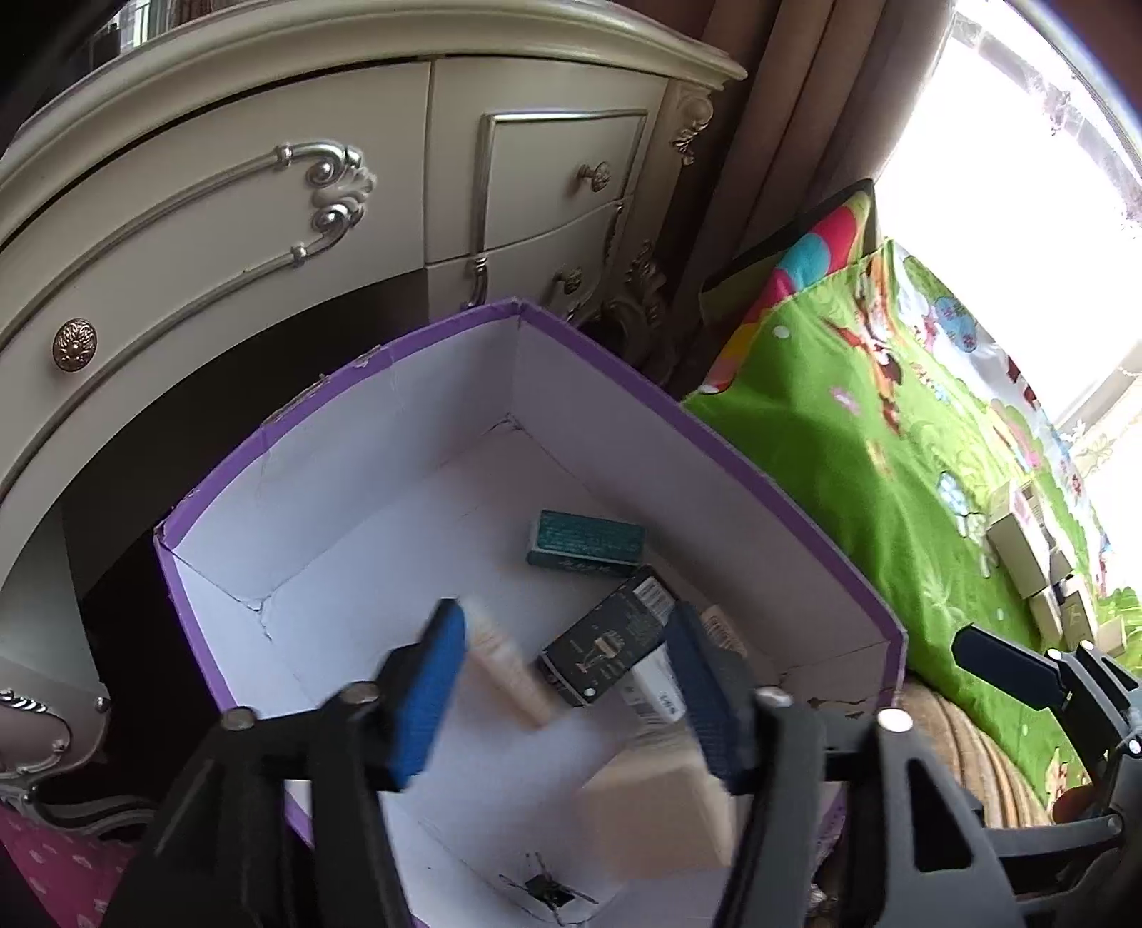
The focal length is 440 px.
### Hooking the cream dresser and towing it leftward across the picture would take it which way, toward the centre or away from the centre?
away from the centre

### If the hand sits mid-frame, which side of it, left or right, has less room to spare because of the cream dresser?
left

